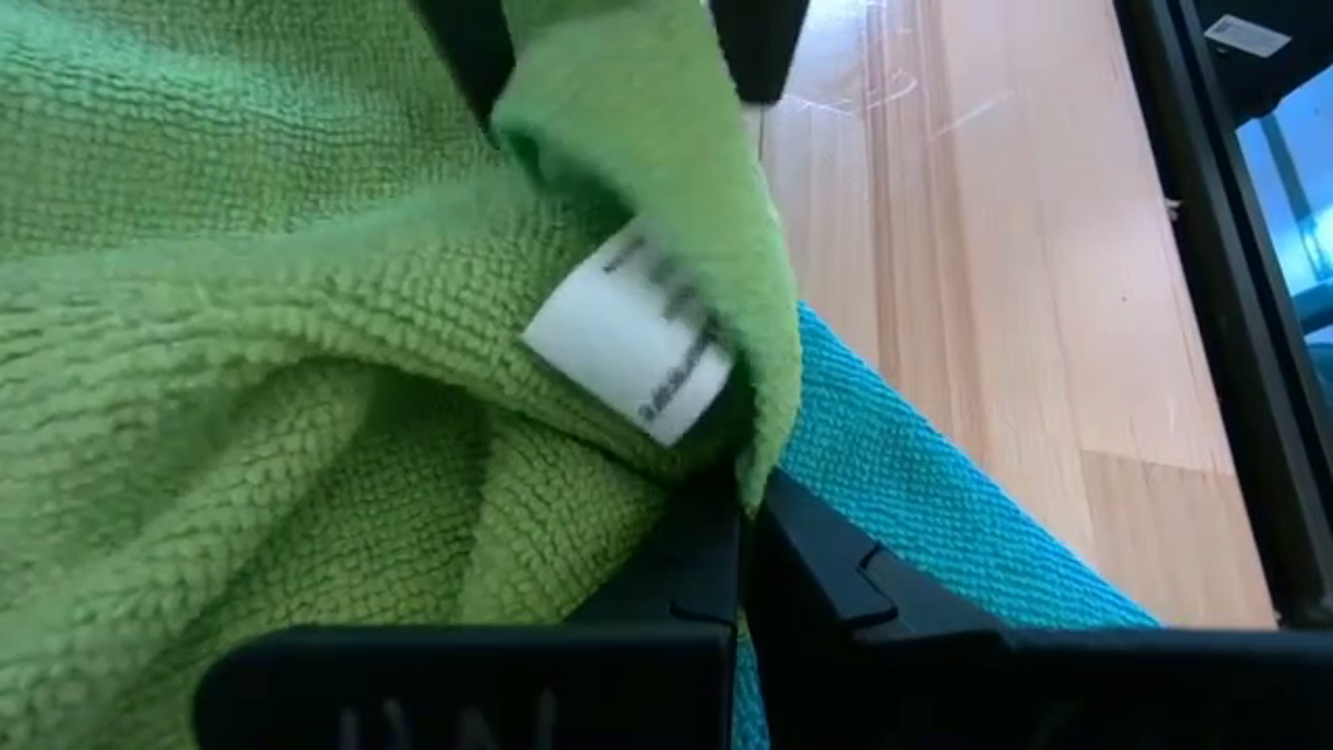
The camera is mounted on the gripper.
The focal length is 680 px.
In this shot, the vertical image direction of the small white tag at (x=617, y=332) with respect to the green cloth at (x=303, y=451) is up.
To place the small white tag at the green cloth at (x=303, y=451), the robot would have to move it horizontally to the left in the image.
